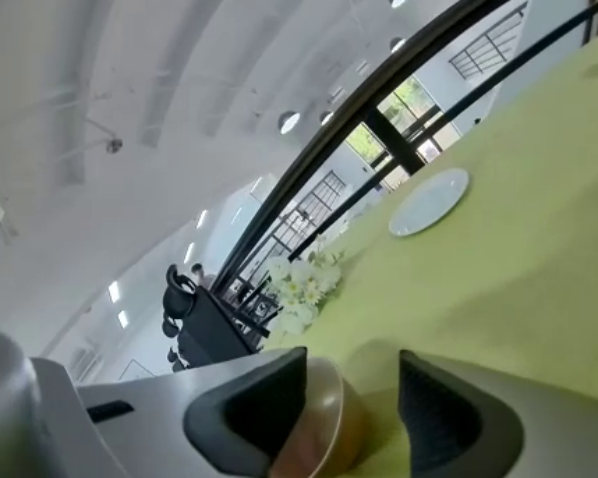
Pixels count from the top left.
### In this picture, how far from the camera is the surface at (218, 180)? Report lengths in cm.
404.9 cm.

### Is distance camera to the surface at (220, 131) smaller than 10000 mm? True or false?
True.

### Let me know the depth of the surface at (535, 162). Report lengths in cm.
13.8 cm.

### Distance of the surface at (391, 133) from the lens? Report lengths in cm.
55.5 cm.

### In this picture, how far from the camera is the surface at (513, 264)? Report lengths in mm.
111 mm.

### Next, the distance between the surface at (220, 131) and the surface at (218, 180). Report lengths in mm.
1289 mm.

